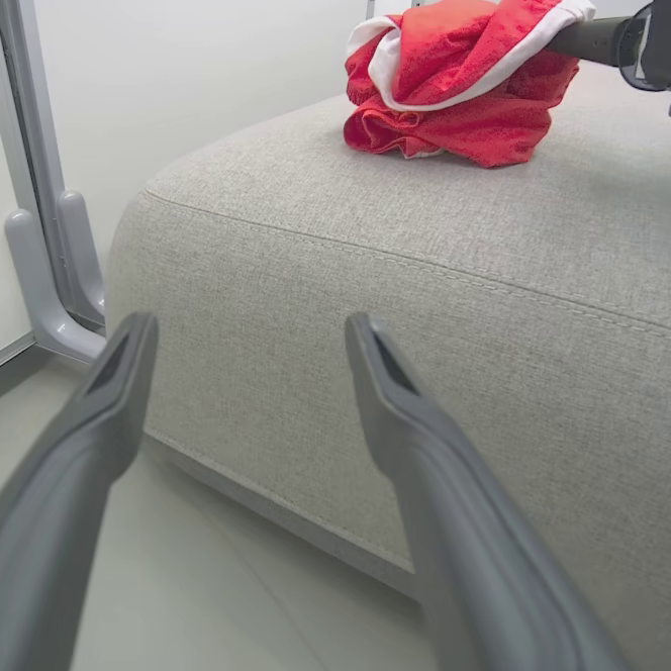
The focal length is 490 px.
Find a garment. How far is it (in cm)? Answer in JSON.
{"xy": [457, 81], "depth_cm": 30.0}
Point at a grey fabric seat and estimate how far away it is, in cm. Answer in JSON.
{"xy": [642, 295], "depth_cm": 23.6}
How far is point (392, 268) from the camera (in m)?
0.284
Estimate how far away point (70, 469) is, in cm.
6.9
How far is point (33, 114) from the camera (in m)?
0.574
